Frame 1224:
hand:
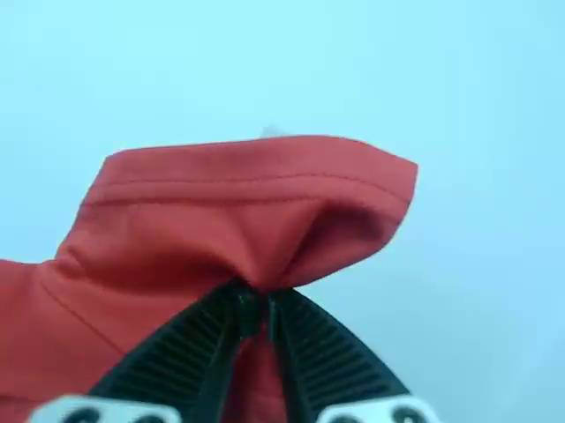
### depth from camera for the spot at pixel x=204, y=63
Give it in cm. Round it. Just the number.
55

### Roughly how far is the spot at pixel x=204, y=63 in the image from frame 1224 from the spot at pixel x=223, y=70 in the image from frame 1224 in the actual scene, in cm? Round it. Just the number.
3

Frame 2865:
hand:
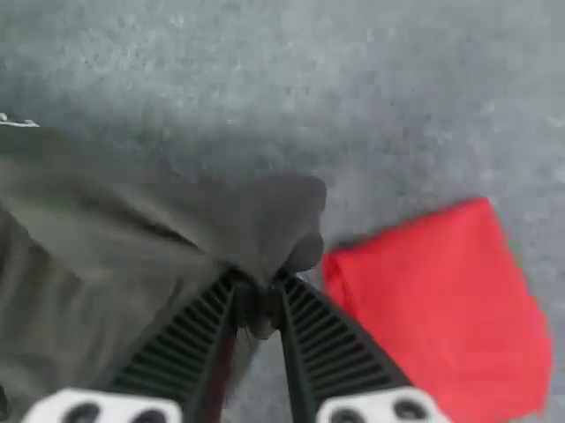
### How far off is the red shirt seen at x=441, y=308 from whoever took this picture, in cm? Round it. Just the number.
28

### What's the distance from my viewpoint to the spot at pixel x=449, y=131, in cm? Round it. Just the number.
32

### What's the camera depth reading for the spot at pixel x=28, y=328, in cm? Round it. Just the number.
24

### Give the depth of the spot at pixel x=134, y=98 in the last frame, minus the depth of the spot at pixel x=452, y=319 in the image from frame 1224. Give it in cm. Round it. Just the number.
-40

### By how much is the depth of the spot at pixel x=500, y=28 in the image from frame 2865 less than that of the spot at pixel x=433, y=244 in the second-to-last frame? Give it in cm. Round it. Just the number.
31

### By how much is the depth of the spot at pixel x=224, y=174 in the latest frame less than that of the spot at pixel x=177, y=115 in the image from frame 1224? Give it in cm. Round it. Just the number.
27

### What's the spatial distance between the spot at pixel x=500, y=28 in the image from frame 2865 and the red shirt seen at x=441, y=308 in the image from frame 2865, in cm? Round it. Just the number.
24

